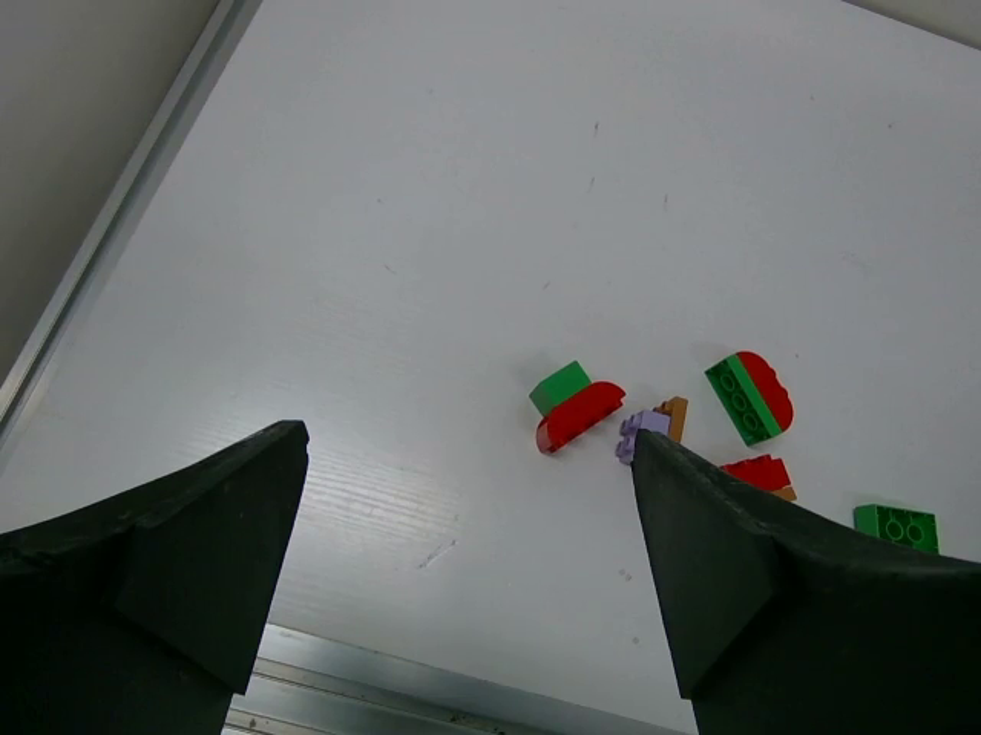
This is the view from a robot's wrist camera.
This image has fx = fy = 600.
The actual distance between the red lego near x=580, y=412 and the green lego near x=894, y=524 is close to 0.239 meters.
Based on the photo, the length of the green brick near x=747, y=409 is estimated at 0.060 meters.
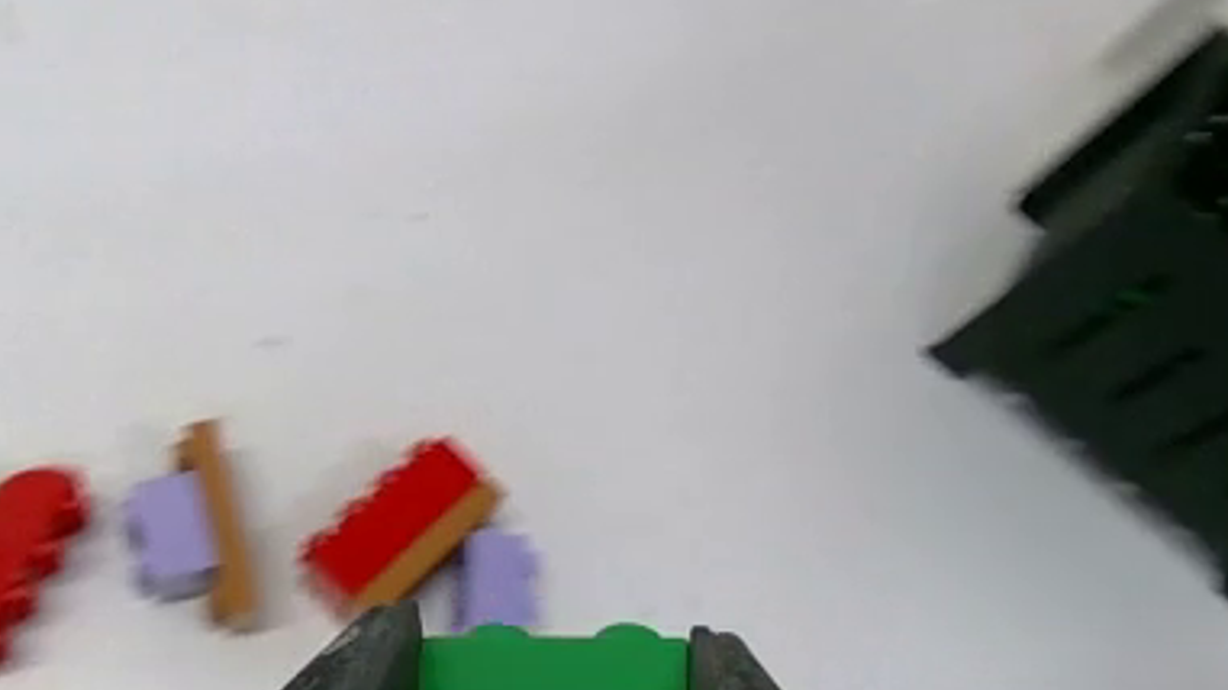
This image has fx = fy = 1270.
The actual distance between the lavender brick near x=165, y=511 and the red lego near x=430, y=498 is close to 0.083 meters.
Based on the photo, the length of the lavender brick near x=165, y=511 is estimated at 0.038 meters.
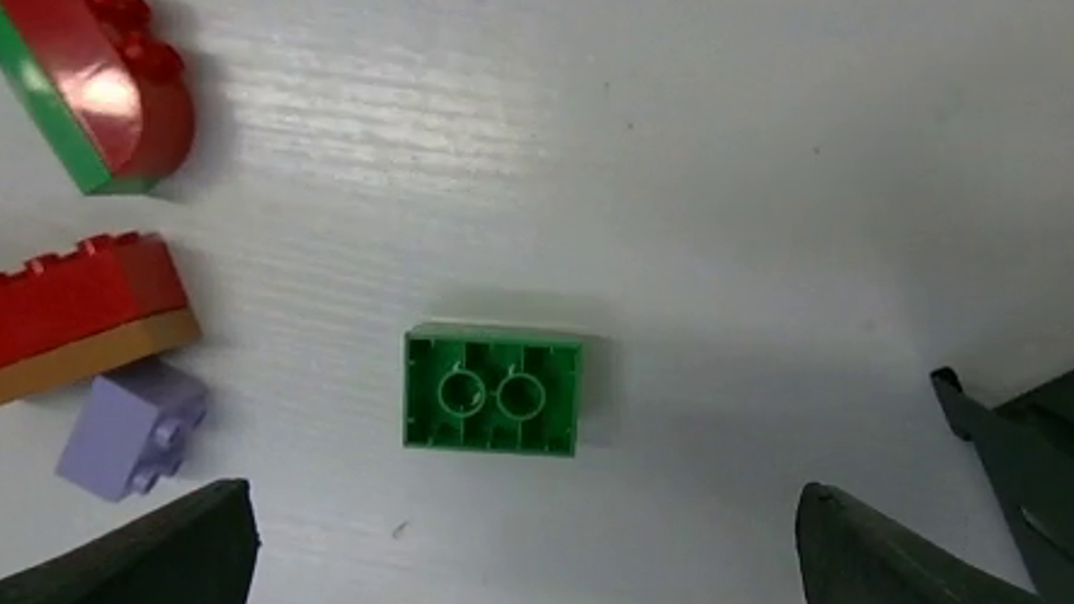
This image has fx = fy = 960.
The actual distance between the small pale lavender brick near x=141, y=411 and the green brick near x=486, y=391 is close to 0.092 meters.
